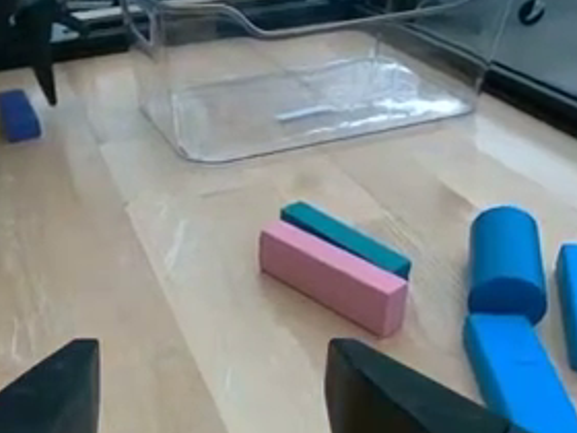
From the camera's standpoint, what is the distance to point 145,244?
1.191ft

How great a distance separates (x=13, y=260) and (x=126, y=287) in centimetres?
7.1

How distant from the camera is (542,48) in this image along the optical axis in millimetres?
3469

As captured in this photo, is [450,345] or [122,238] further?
[122,238]

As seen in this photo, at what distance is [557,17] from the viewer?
153.35 inches

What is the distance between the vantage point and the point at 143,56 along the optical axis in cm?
47.4

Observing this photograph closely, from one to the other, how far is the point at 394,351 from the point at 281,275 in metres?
0.067

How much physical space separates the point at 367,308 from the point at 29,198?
0.740 ft

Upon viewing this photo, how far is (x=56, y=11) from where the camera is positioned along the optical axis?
0.468 metres

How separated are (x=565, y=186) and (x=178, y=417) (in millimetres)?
282

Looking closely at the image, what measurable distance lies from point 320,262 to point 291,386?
0.206 feet

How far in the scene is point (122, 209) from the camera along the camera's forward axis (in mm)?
396

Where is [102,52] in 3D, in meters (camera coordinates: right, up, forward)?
(-0.186, 0.164, 0.650)

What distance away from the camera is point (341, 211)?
40.0cm

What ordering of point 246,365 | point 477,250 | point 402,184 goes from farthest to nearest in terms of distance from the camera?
point 402,184 > point 477,250 > point 246,365

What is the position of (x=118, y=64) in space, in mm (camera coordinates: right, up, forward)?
(-162, 144, 624)

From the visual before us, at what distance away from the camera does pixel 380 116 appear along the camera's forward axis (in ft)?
1.635

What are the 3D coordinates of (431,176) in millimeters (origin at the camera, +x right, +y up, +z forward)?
(85, 24, 440)

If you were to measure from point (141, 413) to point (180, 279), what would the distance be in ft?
0.298

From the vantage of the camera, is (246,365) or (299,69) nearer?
(246,365)

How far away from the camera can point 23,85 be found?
1.900ft

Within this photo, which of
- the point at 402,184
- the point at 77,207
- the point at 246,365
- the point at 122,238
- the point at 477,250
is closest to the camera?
the point at 246,365

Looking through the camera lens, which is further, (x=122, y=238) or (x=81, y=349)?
(x=122, y=238)
